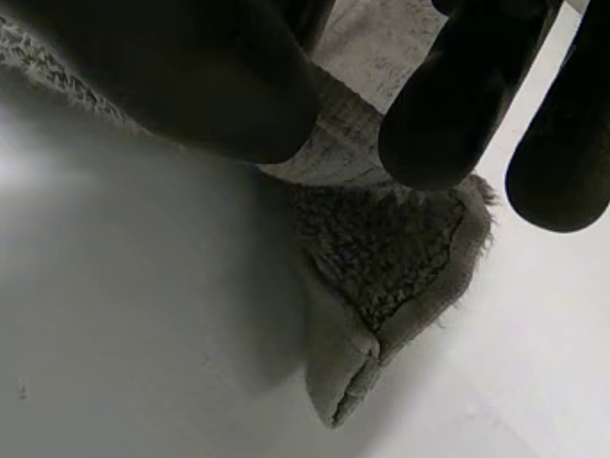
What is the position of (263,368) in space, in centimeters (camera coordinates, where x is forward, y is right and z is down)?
(14.9, -0.9, 2.9)

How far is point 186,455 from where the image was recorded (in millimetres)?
126

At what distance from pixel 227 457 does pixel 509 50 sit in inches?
3.45

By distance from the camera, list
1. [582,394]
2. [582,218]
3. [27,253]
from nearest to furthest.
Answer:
[582,218] < [27,253] < [582,394]

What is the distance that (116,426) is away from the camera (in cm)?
12.3

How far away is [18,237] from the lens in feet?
0.451

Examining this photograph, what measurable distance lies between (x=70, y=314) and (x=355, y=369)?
5.8cm

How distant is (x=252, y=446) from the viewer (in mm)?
135

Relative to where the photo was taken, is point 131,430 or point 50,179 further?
point 50,179

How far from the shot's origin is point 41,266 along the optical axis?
0.136 metres

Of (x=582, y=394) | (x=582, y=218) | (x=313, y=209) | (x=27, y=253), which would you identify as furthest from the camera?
(x=582, y=394)

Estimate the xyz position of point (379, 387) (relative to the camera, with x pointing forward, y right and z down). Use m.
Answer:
(0.165, 0.018, 0.037)

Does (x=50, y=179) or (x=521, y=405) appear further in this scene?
(x=521, y=405)

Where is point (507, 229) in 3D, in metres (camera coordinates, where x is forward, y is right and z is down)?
(0.260, 0.076, 0.000)

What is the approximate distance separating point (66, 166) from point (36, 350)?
0.047 m

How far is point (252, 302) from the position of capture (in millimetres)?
159

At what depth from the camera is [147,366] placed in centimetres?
13.4

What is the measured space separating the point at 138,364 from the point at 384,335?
0.173ft

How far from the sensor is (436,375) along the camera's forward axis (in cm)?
18.1

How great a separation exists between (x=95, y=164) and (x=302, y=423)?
0.073 m

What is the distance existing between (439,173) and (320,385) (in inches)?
2.33

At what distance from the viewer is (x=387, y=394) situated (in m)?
0.166
